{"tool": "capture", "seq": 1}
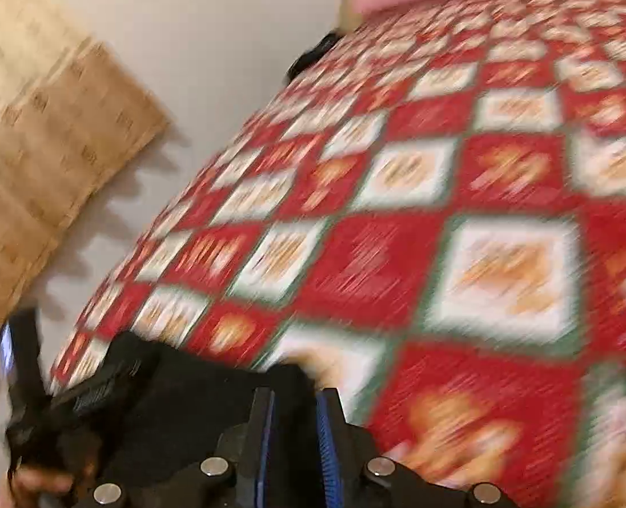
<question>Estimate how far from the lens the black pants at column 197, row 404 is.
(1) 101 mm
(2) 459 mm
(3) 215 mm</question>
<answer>3</answer>
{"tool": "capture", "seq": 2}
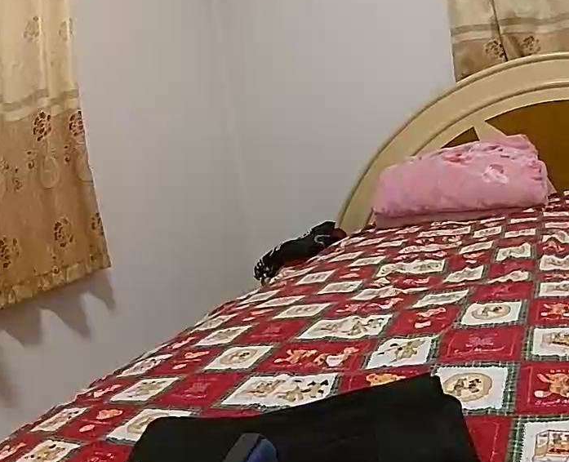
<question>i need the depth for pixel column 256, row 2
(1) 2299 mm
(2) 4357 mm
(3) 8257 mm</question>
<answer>1</answer>
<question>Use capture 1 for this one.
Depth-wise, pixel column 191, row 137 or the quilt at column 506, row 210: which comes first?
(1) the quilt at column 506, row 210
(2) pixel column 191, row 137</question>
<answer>1</answer>
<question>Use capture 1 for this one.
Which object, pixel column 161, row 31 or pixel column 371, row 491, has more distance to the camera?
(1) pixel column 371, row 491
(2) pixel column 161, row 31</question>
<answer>2</answer>
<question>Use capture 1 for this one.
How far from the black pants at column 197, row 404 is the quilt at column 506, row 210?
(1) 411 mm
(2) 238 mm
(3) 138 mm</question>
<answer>2</answer>
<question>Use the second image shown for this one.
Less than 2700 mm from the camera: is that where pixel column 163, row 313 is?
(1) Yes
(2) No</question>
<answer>1</answer>
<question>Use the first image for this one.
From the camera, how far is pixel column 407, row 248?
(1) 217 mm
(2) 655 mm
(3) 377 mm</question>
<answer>1</answer>
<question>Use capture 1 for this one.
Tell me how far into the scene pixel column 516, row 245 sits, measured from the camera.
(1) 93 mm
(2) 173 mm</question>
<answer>2</answer>
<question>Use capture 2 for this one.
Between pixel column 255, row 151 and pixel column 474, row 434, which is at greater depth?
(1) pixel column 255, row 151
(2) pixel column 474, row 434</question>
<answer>1</answer>
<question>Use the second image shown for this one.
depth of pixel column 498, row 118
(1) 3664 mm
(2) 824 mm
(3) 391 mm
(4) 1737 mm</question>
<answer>4</answer>
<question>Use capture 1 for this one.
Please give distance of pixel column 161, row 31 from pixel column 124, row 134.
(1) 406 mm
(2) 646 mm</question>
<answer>2</answer>
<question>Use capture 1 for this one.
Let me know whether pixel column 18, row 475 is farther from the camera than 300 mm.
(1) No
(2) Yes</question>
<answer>1</answer>
